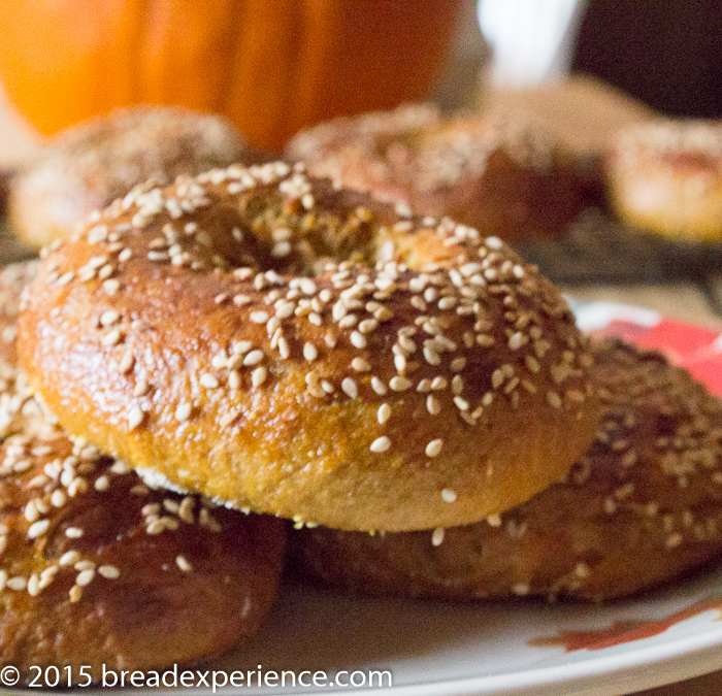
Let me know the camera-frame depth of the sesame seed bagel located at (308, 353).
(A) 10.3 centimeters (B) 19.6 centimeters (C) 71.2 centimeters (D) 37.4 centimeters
(B) 19.6 centimeters
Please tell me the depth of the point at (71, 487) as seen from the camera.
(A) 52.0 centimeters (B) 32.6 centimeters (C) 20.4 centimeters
(C) 20.4 centimeters
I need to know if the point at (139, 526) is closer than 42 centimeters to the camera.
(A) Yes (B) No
(A) Yes
